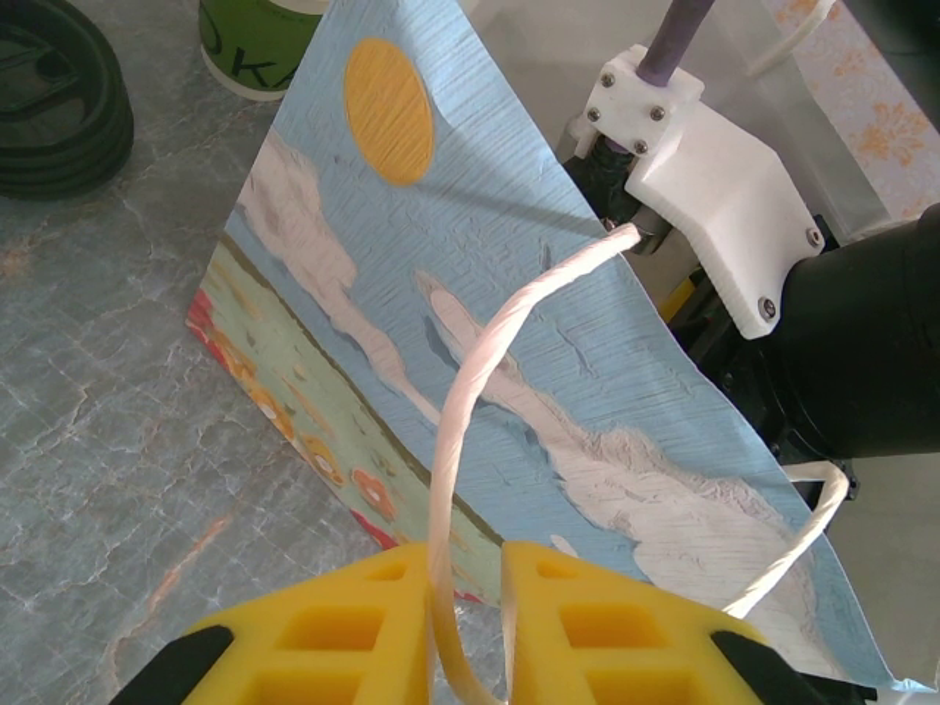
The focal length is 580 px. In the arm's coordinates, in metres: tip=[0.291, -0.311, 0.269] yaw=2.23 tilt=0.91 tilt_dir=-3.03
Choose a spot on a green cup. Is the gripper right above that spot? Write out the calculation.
Green cup: pixel (256, 40)
Where the gripper would land: (208, 541)
Gap right in the picture ~ -0.015 m, after correcting for the viewing angle (in raw pixels, the point is right of the landing spot)
Gap up in the picture ~ 0.265 m
Picture right, in the arm's axes = (cos(yaw), sin(yaw)) = (cos(2.23), sin(2.23)) = (-0.612, 0.790)
Picture up, in the arm's axes = (-sin(yaw), cos(yaw)) = (-0.790, -0.612)
Move = gap right * picture right + gap up * picture up = -0.015 * (-0.612, 0.790) + 0.265 * (-0.790, -0.612) = (-0.200, -0.174) m
Target = tip + move = (0.291, -0.311) + (-0.200, -0.174) = (0.091, -0.485) m
Length of the move = sqrt((-0.200)**2 + (-0.174)**2) = 0.265 m
Lined up (within 0.02 m)? 0.265 >= 0.02, so no
